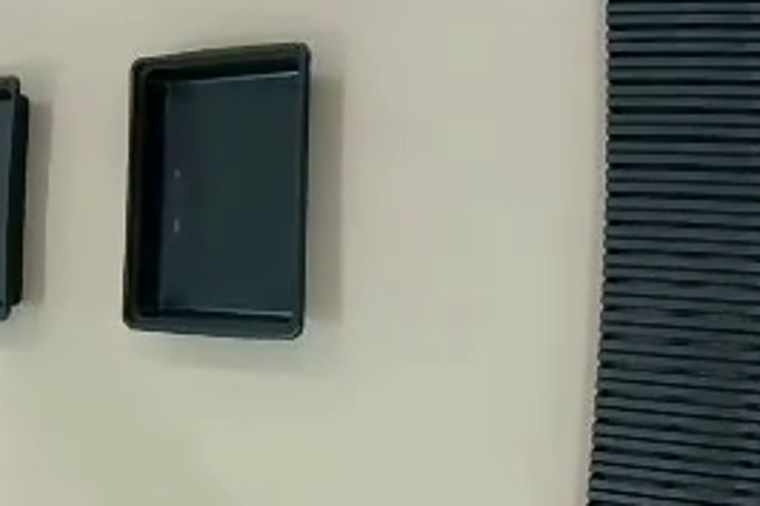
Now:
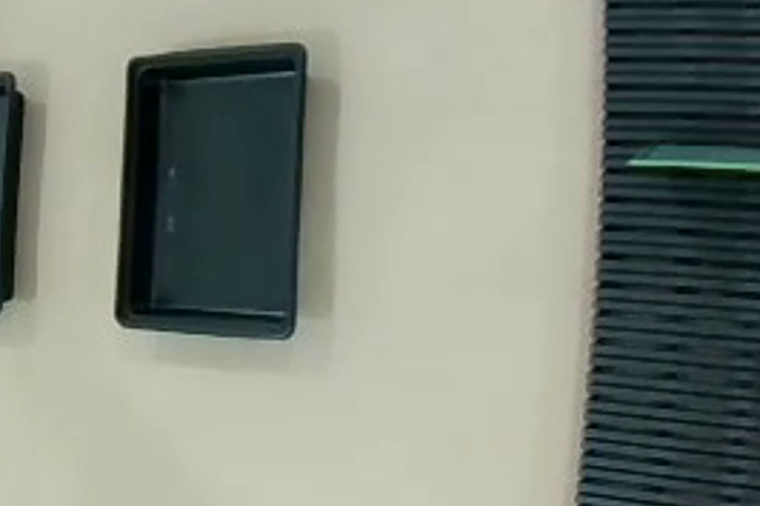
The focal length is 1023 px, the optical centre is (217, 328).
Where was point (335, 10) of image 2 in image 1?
[339, 8]
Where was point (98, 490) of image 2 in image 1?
[109, 492]
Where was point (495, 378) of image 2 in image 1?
[505, 376]
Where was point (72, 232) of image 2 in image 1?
[80, 236]
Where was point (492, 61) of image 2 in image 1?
[497, 58]
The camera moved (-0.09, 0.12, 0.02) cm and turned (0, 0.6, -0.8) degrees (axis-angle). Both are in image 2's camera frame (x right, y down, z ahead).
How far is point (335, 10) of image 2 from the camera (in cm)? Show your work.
Match in image 1: (339, 8)
Lens distortion: too large to triangulate
Depth by eye ≈ 64.8 cm
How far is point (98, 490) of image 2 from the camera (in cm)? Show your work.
Match in image 1: (109, 492)
Lens distortion: small
Corrected for the turn = (109, 492) rotated by (0, -0.6, 0.8) degrees = (96, 491)
Disparity in x = 96 − 98 = -2 px, too small to triangulate
Depth by eye ≈ 76.4 cm
